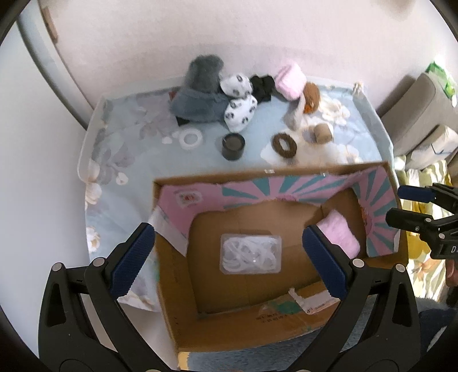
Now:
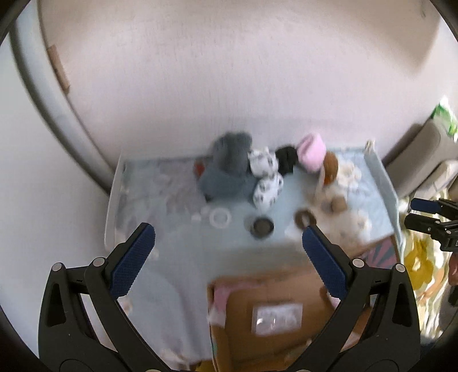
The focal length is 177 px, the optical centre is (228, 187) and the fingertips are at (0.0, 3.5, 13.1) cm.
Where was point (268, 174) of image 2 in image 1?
[240, 93]
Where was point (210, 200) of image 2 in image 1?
[182, 124]
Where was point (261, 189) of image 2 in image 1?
[232, 107]
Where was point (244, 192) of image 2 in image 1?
[215, 113]
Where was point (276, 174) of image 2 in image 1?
[249, 95]
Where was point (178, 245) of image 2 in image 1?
[147, 167]
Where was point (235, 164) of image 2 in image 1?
[205, 84]
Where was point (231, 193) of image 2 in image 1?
[202, 114]
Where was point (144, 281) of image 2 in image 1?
[110, 208]
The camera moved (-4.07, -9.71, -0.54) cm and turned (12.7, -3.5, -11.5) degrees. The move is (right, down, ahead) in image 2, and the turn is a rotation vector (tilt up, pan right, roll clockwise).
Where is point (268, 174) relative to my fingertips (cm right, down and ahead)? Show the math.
Same point in image 1: (240, 93)
Lens distortion: too large to triangulate
Depth ≈ 31.2 cm
Right of the camera ≈ 7.2 cm
Down from the camera ≈ -2.4 cm
From the fingertips = (right, down, depth) - fingertips = (7.2, -2.4, 31.2) - (0.0, 3.5, 13.1) = (7.2, -5.9, 18.1) cm
Between the fingers? no
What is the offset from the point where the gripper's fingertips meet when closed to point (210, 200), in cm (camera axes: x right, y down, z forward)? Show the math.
Same point in image 1: (182, 124)
Lens distortion: too large to triangulate
Depth ≈ 32.2 cm
Right of the camera = (x - centre x) · depth / focal length = (210 - 228) · 32.2 / 177 = -3.3 cm
Down from the camera = (y - centre y) · depth / focal length = (200 - 187) · 32.2 / 177 = 2.4 cm
From the fingertips = (right, down, depth) - fingertips = (-3.3, 2.4, 32.2) - (0.0, 3.5, 13.1) = (-3.3, -1.1, 19.1) cm
Between the fingers? no
